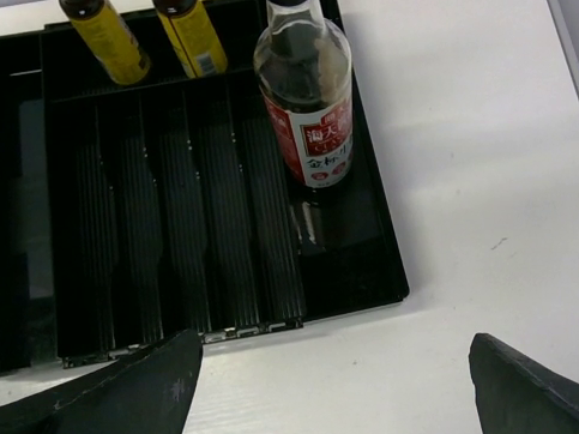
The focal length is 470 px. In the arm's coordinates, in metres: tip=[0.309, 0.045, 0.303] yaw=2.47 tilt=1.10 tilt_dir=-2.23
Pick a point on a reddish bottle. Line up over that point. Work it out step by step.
Reddish bottle: pixel (307, 107)
Where the gripper would land: (357, 373)
Error right in the picture ≈ -0.028 m
Error up in the picture ≈ 0.169 m
Picture right, in the arm's axes = (cos(yaw), sin(yaw)) = (cos(2.47), sin(2.47)) = (-0.783, 0.622)
Picture up, in the arm's axes = (-sin(yaw), cos(yaw)) = (-0.622, -0.783)
Move = error right × picture right + error up × picture up = -0.028 × (-0.783, 0.622) + 0.169 × (-0.622, -0.783) = (-0.083, -0.150) m
Goal = tip + move = (0.309, 0.045) + (-0.083, -0.150) = (0.226, -0.105) m
Distance to move = √((-0.083)² + (-0.150)²) = 0.171 m
Lined up before the move (within 0.02 m)? 0.171 ≥ 0.02, so no
